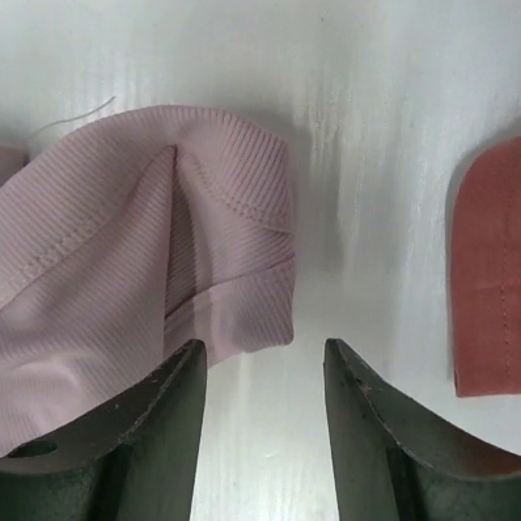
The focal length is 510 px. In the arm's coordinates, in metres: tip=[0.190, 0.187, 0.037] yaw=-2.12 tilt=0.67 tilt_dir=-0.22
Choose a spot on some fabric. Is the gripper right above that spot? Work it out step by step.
Fabric: pixel (25, 288)
Going straight down, the gripper lands at: (267, 345)
Error right in the picture ≈ -0.061 m
Error up in the picture ≈ 0.020 m
Picture right, in the arm's axes = (cos(yaw), sin(yaw)) = (cos(-2.12), sin(-2.12)) = (-0.522, -0.853)
Picture up, in the arm's axes = (-sin(yaw), cos(yaw)) = (0.853, -0.522)
Move = error right × picture right + error up × picture up = -0.061 × (-0.522, -0.853) + 0.020 × (0.853, -0.522) = (0.049, 0.042) m
Goal = tip + move = (0.190, 0.187) + (0.049, 0.042) = (0.239, 0.229) m
Distance to move = √(0.049² + 0.042²) = 0.065 m
Lined up (within 0.02 m)? 0.065 ≥ 0.02, so no
